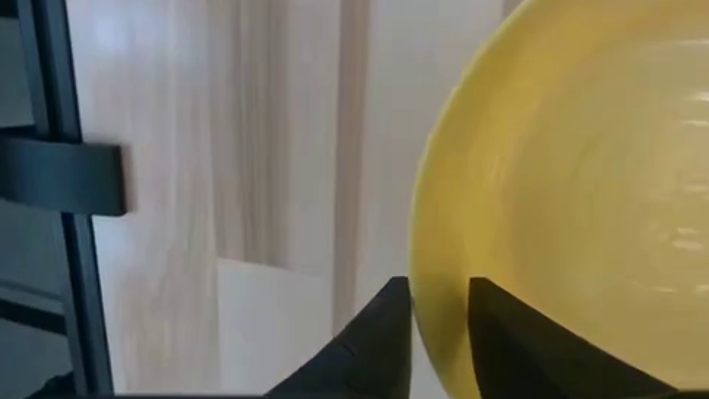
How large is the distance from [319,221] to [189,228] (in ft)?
0.162

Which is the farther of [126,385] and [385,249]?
[126,385]

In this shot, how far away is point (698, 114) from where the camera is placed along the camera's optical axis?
9.9 centimetres

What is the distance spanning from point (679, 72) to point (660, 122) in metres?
0.011

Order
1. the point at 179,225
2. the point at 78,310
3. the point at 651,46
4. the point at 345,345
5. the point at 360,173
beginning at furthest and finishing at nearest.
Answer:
1. the point at 78,310
2. the point at 179,225
3. the point at 360,173
4. the point at 651,46
5. the point at 345,345

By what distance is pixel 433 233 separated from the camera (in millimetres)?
105

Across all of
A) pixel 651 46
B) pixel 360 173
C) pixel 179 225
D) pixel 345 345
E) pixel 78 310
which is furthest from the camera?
pixel 78 310

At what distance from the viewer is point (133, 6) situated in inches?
6.10

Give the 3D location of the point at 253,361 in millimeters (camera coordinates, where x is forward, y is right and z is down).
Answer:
(171, -36, 58)

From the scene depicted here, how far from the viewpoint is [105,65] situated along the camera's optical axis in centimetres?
16.4

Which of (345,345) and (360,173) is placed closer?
(345,345)

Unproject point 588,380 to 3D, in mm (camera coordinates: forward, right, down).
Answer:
(58, 30, 23)

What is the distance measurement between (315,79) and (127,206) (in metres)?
0.086

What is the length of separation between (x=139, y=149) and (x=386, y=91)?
90 millimetres

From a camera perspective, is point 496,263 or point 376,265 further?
point 376,265

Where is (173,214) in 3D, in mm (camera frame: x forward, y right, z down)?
(169, -62, 5)

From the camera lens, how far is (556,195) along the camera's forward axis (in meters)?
0.110

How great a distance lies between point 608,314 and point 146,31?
0.157m

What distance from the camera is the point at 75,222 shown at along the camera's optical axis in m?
0.184

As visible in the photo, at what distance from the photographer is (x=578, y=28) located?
9.6 cm

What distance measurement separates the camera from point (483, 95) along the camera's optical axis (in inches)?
3.94

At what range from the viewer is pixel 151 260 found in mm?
177

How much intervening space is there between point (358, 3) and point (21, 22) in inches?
4.74
